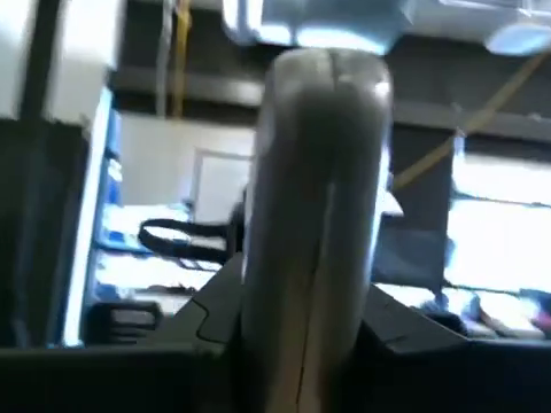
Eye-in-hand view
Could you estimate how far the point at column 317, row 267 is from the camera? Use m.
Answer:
0.064 meters
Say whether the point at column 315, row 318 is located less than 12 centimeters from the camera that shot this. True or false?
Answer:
true
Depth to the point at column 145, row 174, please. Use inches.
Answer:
123.2 inches
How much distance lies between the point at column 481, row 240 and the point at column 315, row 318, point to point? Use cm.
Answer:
381.2 centimeters
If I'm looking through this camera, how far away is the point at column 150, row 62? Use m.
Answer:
3.028 meters
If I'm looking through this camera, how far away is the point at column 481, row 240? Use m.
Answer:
3.412 meters
